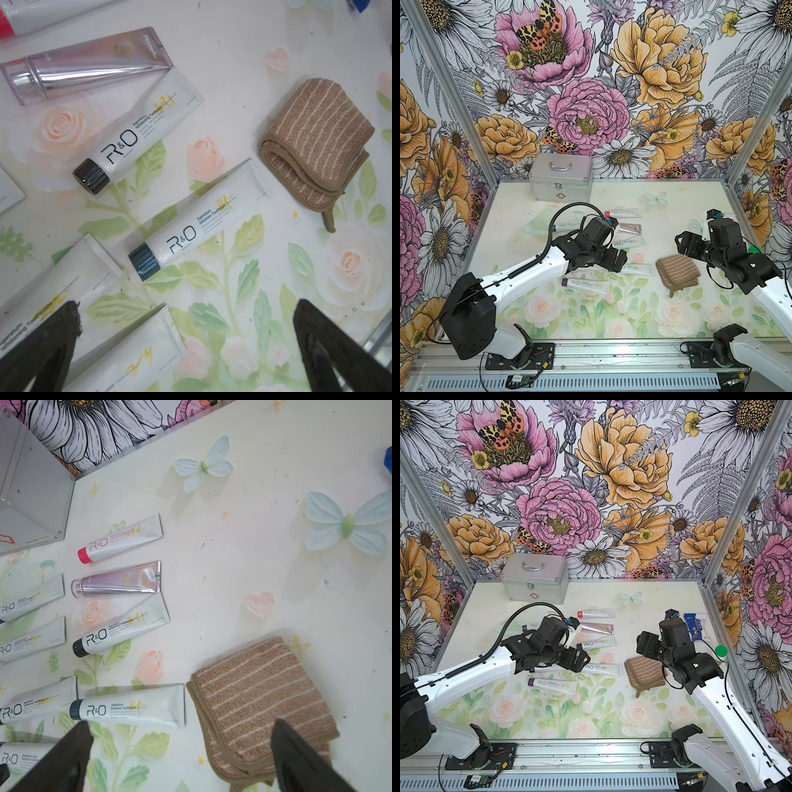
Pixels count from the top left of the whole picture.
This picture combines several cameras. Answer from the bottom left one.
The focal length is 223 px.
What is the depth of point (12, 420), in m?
0.413
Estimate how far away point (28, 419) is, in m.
0.452
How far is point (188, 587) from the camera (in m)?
0.341
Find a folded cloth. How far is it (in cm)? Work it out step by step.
Location: (256, 690)
Edge pixels: (202, 731), (320, 695)
Span in the image = √((320 - 202)² + (731 - 695)²) = 123 px
Actual span ≈ 13.7 cm
Depth = focal length × actual span / span in the image = 223 × 13.7 / 123 = 24.8 cm
